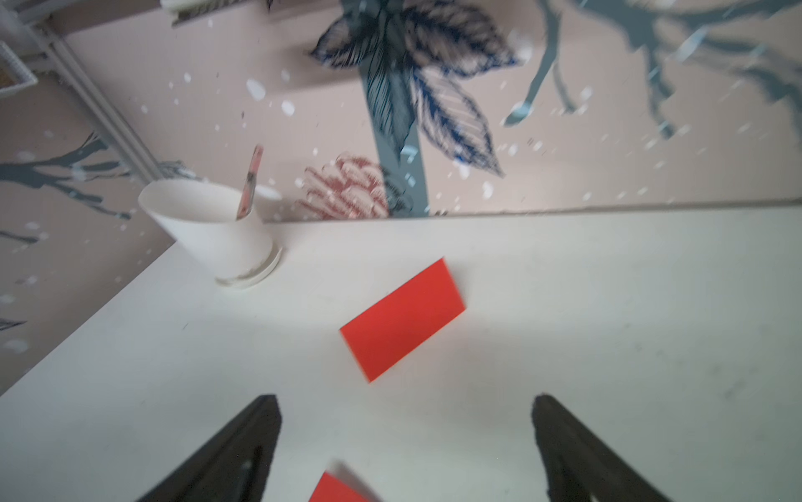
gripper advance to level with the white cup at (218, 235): 12.4in
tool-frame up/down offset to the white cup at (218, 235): down 3.2in
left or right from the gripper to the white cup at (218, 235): left
